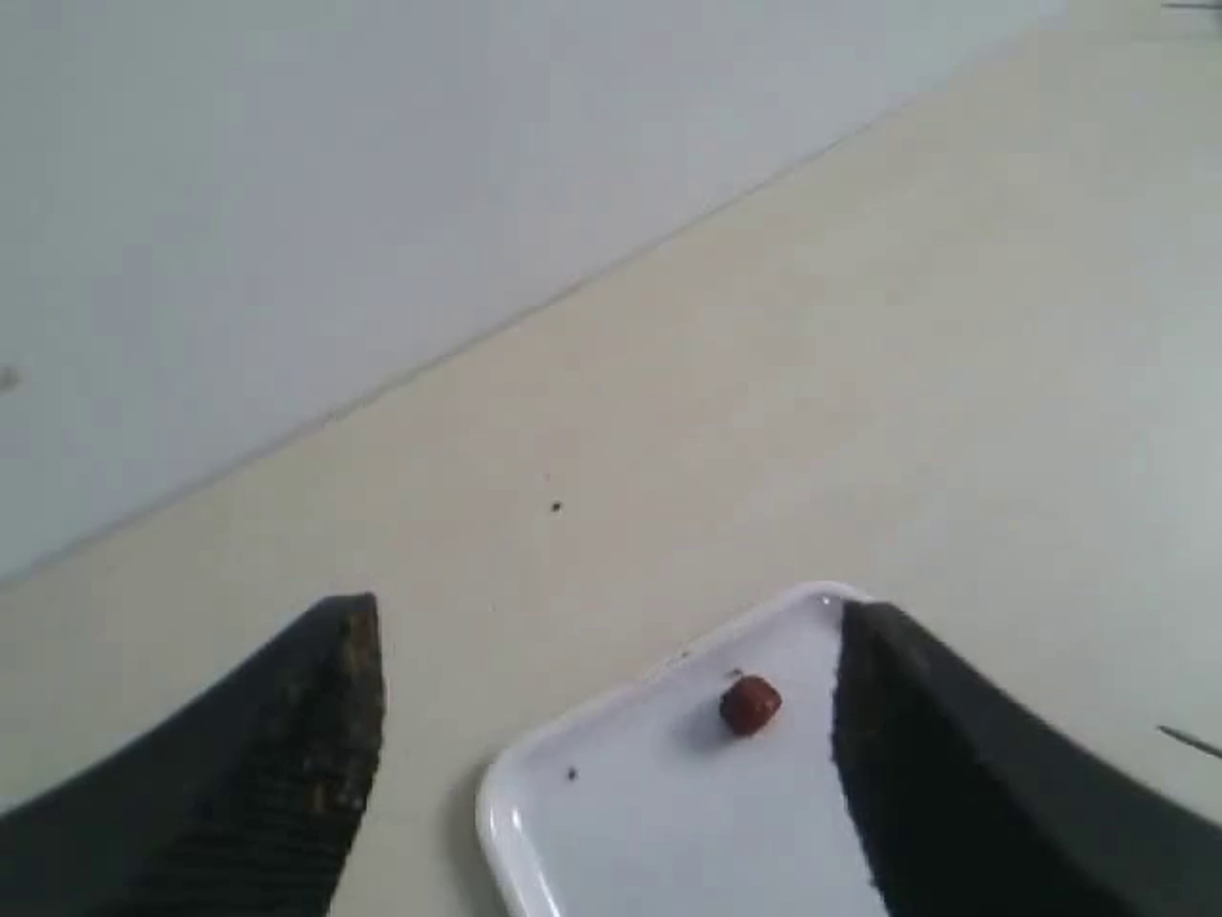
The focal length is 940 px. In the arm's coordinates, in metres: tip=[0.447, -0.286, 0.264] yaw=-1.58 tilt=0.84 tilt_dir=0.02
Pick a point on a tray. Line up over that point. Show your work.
Tray: at (650, 841)
Spot straight below the gripper: (629, 831)
Gap right in the image ≈ 0.008 m
Gap up in the image ≈ -0.004 m
Image right, in the arm's axes = (cos(yaw), sin(yaw)) = (cos(-1.58), sin(-1.58)) = (-0.009, -1.000)
Image up, in the arm's axes = (-sin(yaw), cos(yaw)) = (1.000, -0.009)
Move = gap right × image right + gap up × image up = 0.008 × (-0.009, -1.000) + (-0.004) × (1.000, -0.009) = (-0.004, -0.008) m
Goal = tip + move = (0.447, -0.286) + (-0.004, -0.008) = (0.443, -0.294) m
Distance to move = √((-0.004)² + (-0.008)²) = 0.009 m
Lined up before the move (within 0.02 m)? 0.009 < 0.02, so yes
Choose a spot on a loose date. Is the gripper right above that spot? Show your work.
Loose date: at (749, 705)
Spot straight below the gripper: (629, 831)
Gap right in the image ≈ 0.048 m
Gap up in the image ≈ 0.044 m
Image right, in the arm's axes = (cos(yaw), sin(yaw)) = (cos(-1.58), sin(-1.58)) = (-0.009, -1.000)
Image up, in the arm's axes = (-sin(yaw), cos(yaw)) = (1.000, -0.009)
Move = gap right × image right + gap up × image up = 0.048 × (-0.009, -1.000) + 0.044 × (1.000, -0.009) = (0.044, -0.048) m
Goal = tip + move = (0.447, -0.286) + (0.044, -0.048) = (0.491, -0.334) m
Distance to move = √(0.044² + (-0.048)²) = 0.065 m
Lined up (within 0.02 m)? 0.065 ≥ 0.02, so no
